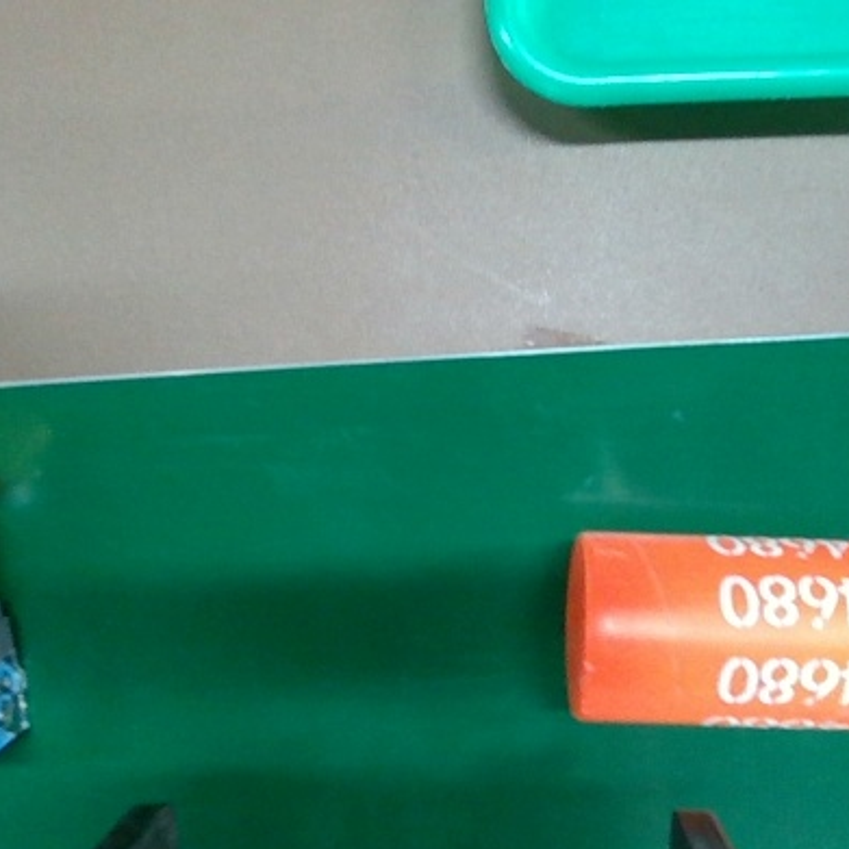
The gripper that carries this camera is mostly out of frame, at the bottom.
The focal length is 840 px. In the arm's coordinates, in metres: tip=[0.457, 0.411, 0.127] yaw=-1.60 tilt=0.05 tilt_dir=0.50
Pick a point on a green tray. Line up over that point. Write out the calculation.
Green tray: pixel (580, 53)
Going straight down, the gripper lands at: (451, 729)
Gap right in the image ~ 0.042 m
Gap up in the image ~ 0.204 m
Image right, in the arm's axes = (cos(yaw), sin(yaw)) = (cos(-1.60), sin(-1.60)) = (-0.029, -1.000)
Image up, in the arm's axes = (-sin(yaw), cos(yaw)) = (1.000, -0.029)
Move = gap right * image right + gap up * image up = 0.042 * (-0.029, -1.000) + 0.204 * (1.000, -0.029) = (0.203, -0.048) m
Goal = tip + move = (0.457, 0.411) + (0.203, -0.048) = (0.660, 0.363) m
Length of the move = sqrt(0.203**2 + (-0.048)**2) = 0.209 m
Lined up already (within 0.02 m)? 0.209 >= 0.02, so no
